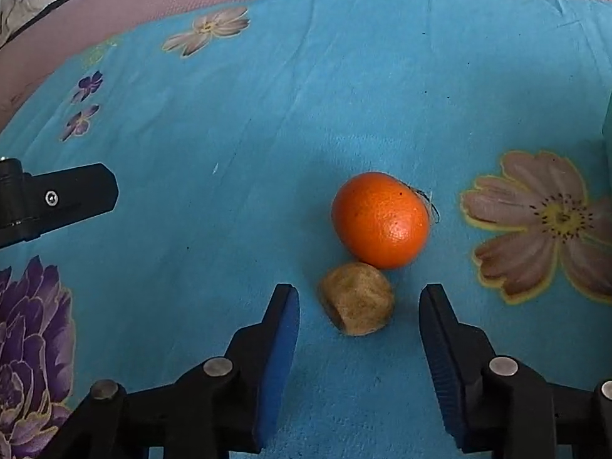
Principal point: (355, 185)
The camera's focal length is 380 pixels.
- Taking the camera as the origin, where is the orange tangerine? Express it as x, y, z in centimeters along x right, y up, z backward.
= (0.8, -0.8, -12.4)
